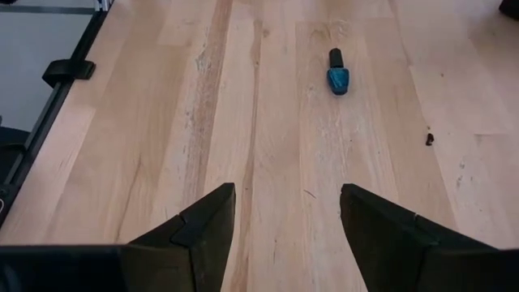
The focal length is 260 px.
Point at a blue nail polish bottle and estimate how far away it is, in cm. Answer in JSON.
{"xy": [338, 76], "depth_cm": 30.2}
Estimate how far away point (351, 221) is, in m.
0.093
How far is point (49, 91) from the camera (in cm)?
32.3
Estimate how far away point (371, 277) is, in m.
0.081
